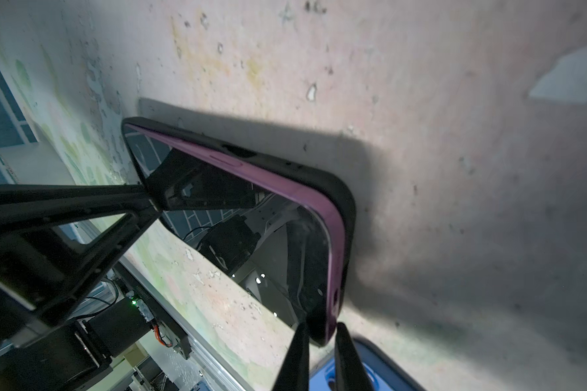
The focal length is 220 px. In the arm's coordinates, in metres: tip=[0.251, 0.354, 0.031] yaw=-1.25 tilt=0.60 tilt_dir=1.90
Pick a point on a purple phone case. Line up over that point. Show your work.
Purple phone case: pixel (278, 184)
Where the gripper would land: (315, 335)
Error right in the picture ≈ -0.014 m
Error up in the picture ≈ 0.060 m
Picture right, in the arm's axes = (cos(yaw), sin(yaw)) = (cos(-1.25), sin(-1.25)) = (0.315, -0.949)
Picture up, in the arm's axes = (-sin(yaw), cos(yaw)) = (0.949, 0.315)
Move = error right * picture right + error up * picture up = -0.014 * (0.315, -0.949) + 0.060 * (0.949, 0.315) = (0.053, 0.032) m
New position = tip + move = (0.251, 0.354) + (0.053, 0.032) = (0.304, 0.386) m
Distance to move = sqrt(0.053^2 + 0.032^2) = 0.062 m
Lined up to begin with (within 0.02 m)? 0.062 >= 0.02, so no
